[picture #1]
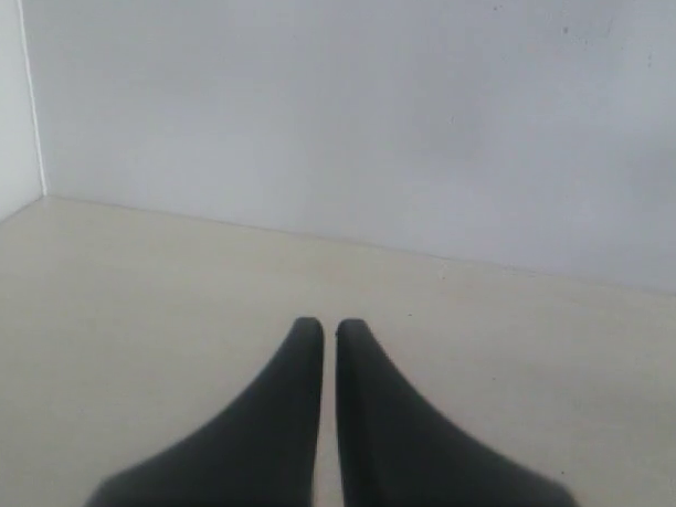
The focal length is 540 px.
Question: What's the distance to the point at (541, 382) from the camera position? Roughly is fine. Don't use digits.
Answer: four hundred eighty-eight millimetres

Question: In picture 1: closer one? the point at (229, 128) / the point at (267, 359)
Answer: the point at (267, 359)

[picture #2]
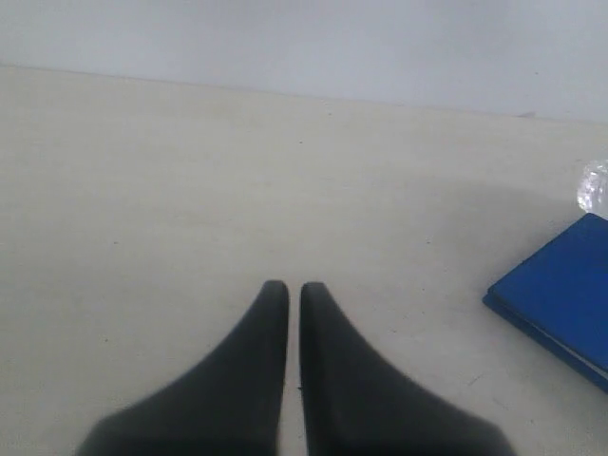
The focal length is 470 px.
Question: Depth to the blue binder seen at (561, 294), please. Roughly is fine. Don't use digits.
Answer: three hundred sixty-two millimetres

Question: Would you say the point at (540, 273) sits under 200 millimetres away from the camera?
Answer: no

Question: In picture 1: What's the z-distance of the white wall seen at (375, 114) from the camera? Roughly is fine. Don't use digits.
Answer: six hundred ten millimetres

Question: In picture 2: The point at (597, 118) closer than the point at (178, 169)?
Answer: no

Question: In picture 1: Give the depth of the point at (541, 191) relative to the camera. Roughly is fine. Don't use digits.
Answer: six hundred sixteen millimetres

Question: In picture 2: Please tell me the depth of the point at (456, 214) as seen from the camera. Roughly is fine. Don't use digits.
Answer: four hundred fifty-three millimetres

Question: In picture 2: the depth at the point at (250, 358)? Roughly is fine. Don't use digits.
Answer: seventy-seven millimetres

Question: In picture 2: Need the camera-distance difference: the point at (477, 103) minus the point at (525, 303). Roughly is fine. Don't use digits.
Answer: two hundred ninety-nine millimetres

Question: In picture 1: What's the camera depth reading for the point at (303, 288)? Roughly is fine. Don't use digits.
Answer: five hundred eighty-eight millimetres

